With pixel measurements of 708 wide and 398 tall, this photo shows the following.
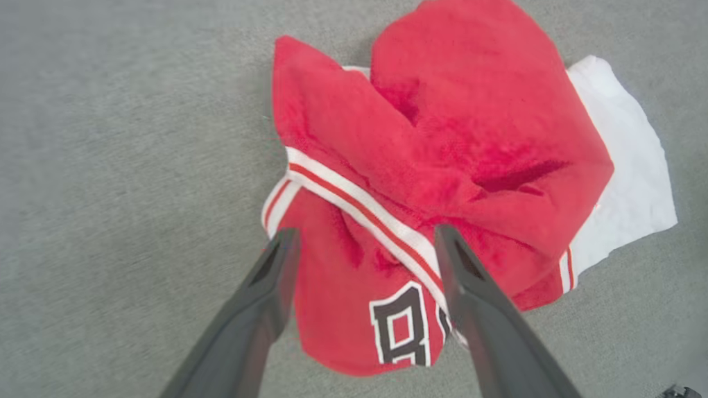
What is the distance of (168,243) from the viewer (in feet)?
0.663

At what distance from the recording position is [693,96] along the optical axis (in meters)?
0.263

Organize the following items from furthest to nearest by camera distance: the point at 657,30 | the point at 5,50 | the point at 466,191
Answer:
the point at 657,30 > the point at 5,50 > the point at 466,191

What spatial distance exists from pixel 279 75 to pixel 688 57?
13.84 inches

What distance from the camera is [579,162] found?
0.164 metres

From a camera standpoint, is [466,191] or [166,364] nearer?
[466,191]

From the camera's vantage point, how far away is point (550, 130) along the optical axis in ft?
0.548

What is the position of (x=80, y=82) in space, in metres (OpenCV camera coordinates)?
(-0.175, -0.075, 0.221)

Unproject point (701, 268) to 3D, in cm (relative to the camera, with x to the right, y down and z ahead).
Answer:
(28.2, 5.7, 24.8)

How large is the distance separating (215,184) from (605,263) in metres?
0.272

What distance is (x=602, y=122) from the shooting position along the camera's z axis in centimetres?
22.1

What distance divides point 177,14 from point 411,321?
25.0 cm

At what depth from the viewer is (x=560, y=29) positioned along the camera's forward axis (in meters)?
0.258

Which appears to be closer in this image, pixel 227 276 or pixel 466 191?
pixel 466 191

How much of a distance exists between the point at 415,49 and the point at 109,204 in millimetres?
197

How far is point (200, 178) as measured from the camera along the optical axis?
0.691ft

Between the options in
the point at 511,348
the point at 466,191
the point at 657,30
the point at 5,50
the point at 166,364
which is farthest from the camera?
the point at 657,30

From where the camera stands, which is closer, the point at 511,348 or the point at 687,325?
the point at 511,348

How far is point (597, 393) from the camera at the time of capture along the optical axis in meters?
0.225

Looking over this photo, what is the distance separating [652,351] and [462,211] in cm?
23.5

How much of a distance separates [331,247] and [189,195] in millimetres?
105

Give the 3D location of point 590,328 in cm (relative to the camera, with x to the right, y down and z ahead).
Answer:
(16.8, 9.2, 22.7)

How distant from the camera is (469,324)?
7.5 cm
